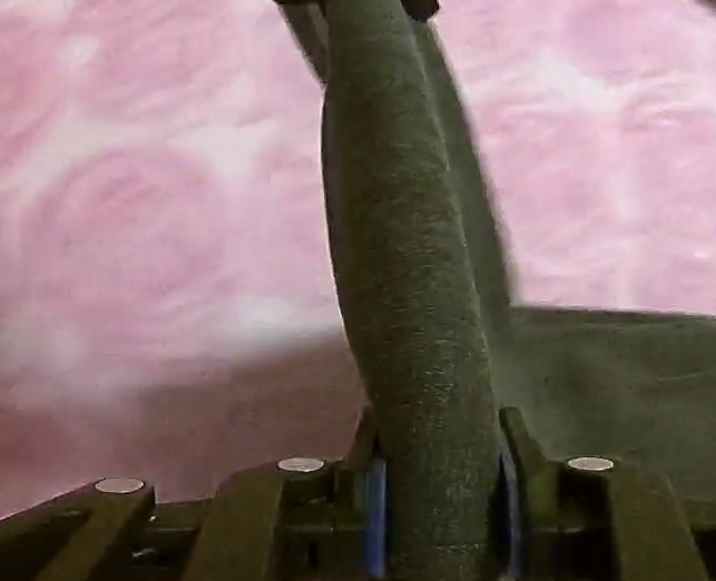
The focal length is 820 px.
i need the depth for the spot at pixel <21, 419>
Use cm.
Close to 35 centimetres.

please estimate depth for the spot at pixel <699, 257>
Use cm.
The spot at pixel <699, 257> sits about 51 centimetres away.

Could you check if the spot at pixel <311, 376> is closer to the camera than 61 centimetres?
yes

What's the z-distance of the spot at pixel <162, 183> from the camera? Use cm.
Approximately 42 centimetres.

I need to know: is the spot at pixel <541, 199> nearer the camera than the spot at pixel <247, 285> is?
no

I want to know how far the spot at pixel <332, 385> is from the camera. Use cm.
40 centimetres, roughly.

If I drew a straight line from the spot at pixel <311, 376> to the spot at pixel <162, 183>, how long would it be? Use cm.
Somewhere around 13 centimetres.

